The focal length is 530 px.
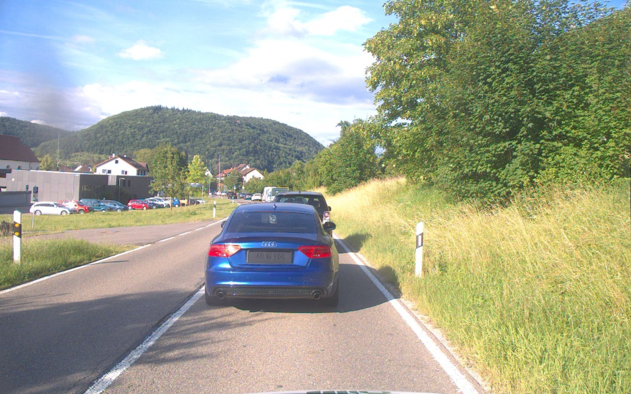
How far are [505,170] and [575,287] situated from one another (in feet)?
36.5

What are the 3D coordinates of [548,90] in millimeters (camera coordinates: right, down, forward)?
(7267, -3159, 16959)

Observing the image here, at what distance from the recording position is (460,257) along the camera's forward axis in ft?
32.9

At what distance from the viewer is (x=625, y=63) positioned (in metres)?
15.5

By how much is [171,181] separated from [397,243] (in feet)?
152

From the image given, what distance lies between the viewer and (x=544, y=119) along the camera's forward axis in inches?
661

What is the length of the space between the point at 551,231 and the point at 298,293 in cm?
553

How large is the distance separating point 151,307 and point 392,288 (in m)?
3.96

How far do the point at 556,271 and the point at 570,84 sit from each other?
1033cm

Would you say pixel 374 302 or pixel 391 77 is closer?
pixel 374 302

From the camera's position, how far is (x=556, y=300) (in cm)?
620

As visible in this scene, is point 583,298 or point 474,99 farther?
point 474,99

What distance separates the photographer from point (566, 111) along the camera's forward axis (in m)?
15.6

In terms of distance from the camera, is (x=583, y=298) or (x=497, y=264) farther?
(x=497, y=264)

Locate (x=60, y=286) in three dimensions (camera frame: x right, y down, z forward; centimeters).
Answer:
(-417, 142, 852)

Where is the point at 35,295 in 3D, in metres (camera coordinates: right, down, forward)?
(-4.18, 1.42, 7.78)

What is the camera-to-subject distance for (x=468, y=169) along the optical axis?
1735 centimetres

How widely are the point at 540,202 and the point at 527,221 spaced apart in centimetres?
192

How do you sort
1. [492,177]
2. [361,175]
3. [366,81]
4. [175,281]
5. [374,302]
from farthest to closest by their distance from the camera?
[361,175] → [366,81] → [492,177] → [175,281] → [374,302]

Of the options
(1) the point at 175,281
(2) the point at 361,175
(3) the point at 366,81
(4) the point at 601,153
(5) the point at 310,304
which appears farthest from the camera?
(2) the point at 361,175

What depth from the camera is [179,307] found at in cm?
707

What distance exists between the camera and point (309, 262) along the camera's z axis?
21.5ft

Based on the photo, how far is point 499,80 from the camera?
55.0 feet
